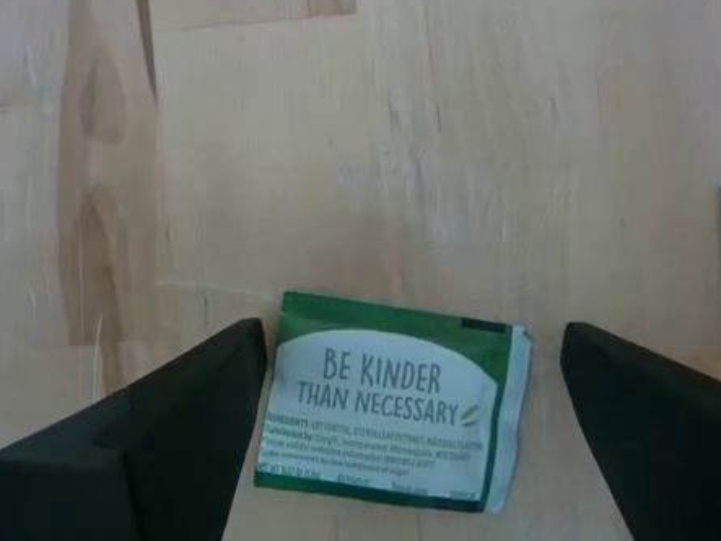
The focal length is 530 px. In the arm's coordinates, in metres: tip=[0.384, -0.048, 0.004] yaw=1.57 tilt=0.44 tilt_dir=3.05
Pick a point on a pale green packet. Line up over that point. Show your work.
Pale green packet: pixel (389, 429)
Spot straight below the gripper: (416, 344)
Error right in the picture ~ -0.006 m
Error up in the picture ~ -0.018 m
Picture right, in the arm's axes = (cos(yaw), sin(yaw)) = (cos(1.57), sin(1.57)) = (0.001, 1.000)
Picture up, in the arm's axes = (-sin(yaw), cos(yaw)) = (-1.000, 0.001)
Move = error right * picture right + error up * picture up = -0.006 * (0.001, 1.000) + (-0.018) * (-1.000, 0.001) = (0.018, -0.006) m
New position = tip + move = (0.384, -0.048) + (0.018, -0.006) = (0.402, -0.054) m
Distance to move = sqrt(0.018**2 + (-0.006)**2) = 0.019 m
Already lined up (within 0.02 m)? 0.019 < 0.02, so yes
